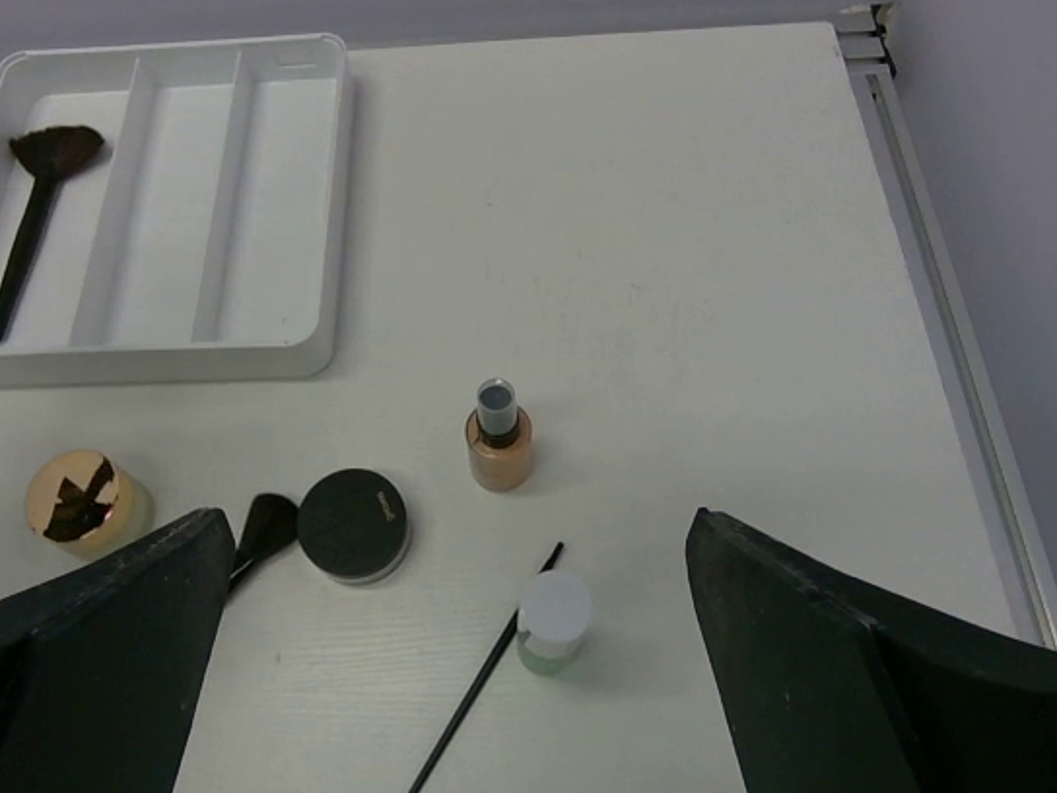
If the robot pushed the fan brush at [26, 228] sideways toward the tan bottle at [498, 444], would it push to the right or left, as seen by the camera? -> Right.
Making a collage where they overlap and the real depth order is kept, which of the fan brush at [26, 228] or the pale green bottle at [552, 622] goes in front? -> The pale green bottle.
If this photo were flipped top to bottom, would the fan brush at [26, 228] appear to the left or right of the tan bottle at [498, 444]? -> Left.
Using a heat-style depth colormap where near is light and far is dark, would the fan brush at [26, 228] or the pale green bottle at [552, 622] be the lighter patch? Answer the fan brush at [26, 228] or the pale green bottle at [552, 622]. -> The pale green bottle.
Splitting the image down the middle, would the left piece hold less or more of the round black compact than the right piece? -> More.
A list of the two items meant to run from left to right was accidentally written right to left. Which item heads that mistaken list, the round black compact or the pale green bottle at [552, 622]? -> The pale green bottle.
